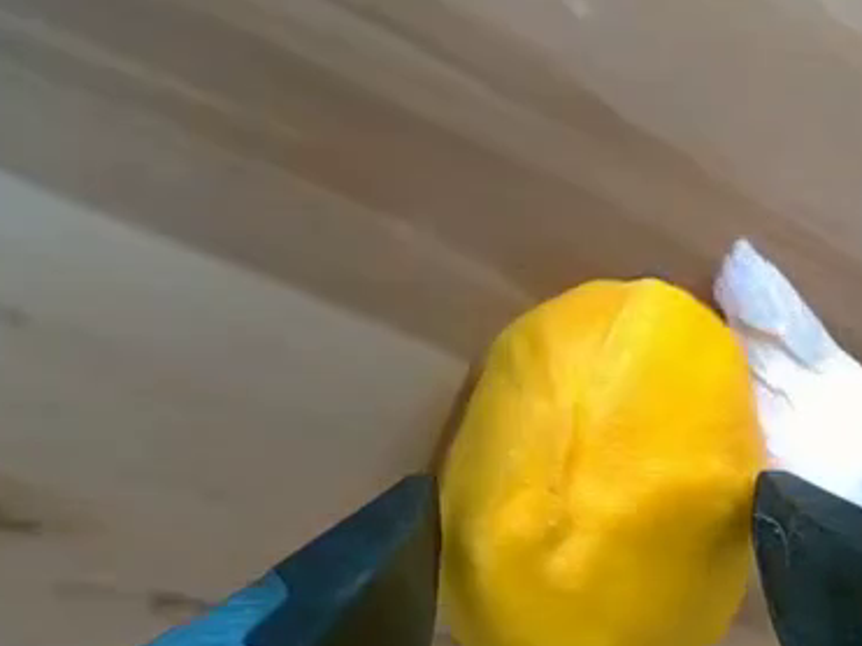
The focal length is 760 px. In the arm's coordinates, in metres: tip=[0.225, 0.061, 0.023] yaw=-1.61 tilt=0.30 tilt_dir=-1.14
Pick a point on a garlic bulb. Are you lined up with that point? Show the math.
Garlic bulb: at (839, 410)
Spot straight below the gripper: (613, 502)
Gap right in the picture ≈ 0.045 m
Gap up in the picture ≈ 0.009 m
Picture right, in the arm's axes = (cos(yaw), sin(yaw)) = (cos(-1.61), sin(-1.61)) = (-0.039, -0.999)
Picture up, in the arm's axes = (-sin(yaw), cos(yaw)) = (0.999, -0.039)
Move = gap right * picture right + gap up * picture up = 0.045 * (-0.039, -0.999) + 0.009 * (0.999, -0.039) = (0.007, -0.045) m
Goal = tip + move = (0.225, 0.061) + (0.007, -0.045) = (0.232, 0.016) m
Distance to move = sqrt(0.007^2 + (-0.045)^2) = 0.046 m
Lined up (within 0.02 m)? 0.046 >= 0.02, so no
